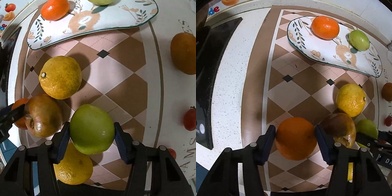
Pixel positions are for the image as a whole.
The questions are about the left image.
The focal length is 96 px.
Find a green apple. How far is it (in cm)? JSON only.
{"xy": [92, 129], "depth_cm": 8.9}
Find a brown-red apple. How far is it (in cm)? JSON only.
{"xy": [43, 115], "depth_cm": 10.9}
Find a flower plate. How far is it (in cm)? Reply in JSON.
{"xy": [123, 20], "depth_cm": 10.4}
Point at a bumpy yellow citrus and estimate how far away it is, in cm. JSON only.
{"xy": [60, 77], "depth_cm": 9.9}
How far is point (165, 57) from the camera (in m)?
0.10
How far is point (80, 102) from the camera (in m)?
0.14
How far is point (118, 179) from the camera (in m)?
0.12
